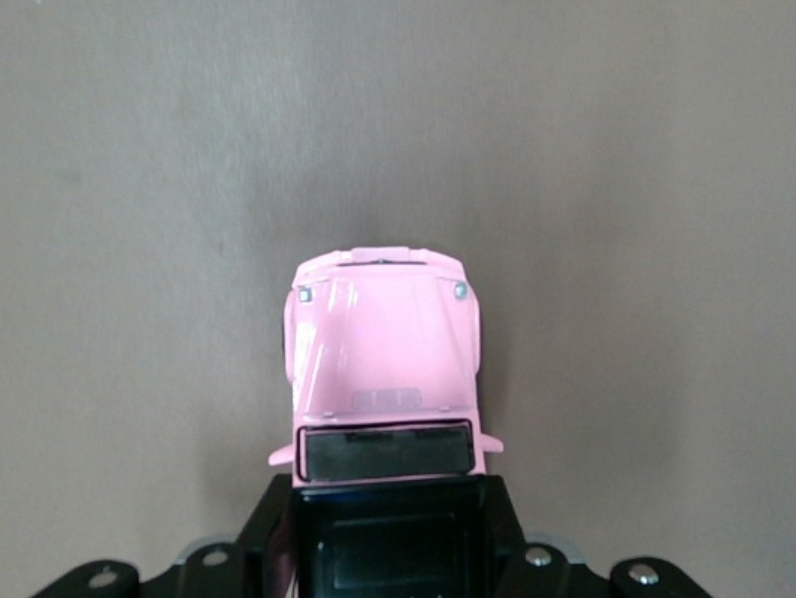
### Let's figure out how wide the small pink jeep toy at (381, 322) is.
About 4.8 cm.

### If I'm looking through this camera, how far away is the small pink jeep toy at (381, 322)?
It's about 14.0 cm away.

